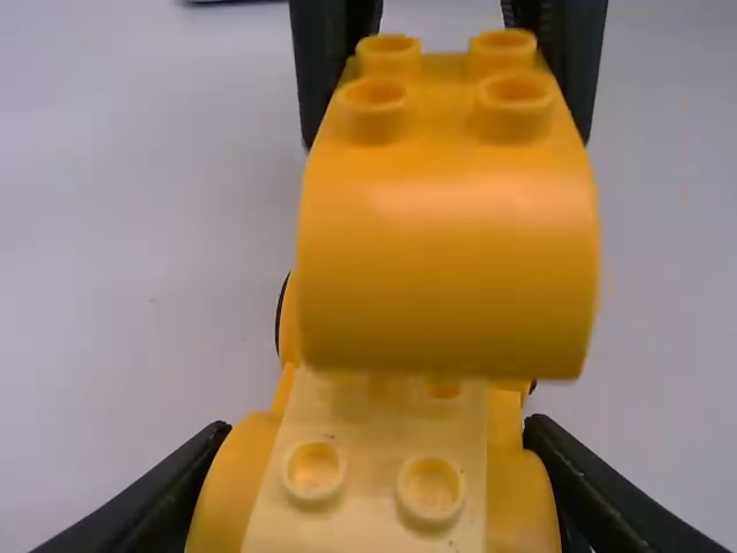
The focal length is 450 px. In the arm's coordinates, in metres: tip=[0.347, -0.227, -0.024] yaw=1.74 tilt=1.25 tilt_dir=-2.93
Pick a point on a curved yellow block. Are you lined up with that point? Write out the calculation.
Curved yellow block: at (449, 265)
Where the gripper would land, going straight down: (380, 444)
Gap right in the image ≈ 0.014 m
Gap up in the image ≈ -0.005 m, after correcting for the viewing angle (in raw pixels, the point is above the landing spot)
Image right, in the arm's axes = (cos(yaw), sin(yaw)) = (cos(1.74), sin(1.74)) = (-0.168, 0.986)
Image up, in the arm's axes = (-sin(yaw), cos(yaw)) = (-0.986, -0.168)
Move = gap right × image right + gap up × image up = 0.014 × (-0.168, 0.986) + (-0.005) × (-0.986, -0.168) = (0.003, 0.015) m
New position = tip + move = (0.347, -0.227) + (0.003, 0.015) = (0.350, -0.212) m
Length of the move = √(0.003² + 0.015²) = 0.015 m
Lined up (within 0.02 m)? 0.015 < 0.02, so yes
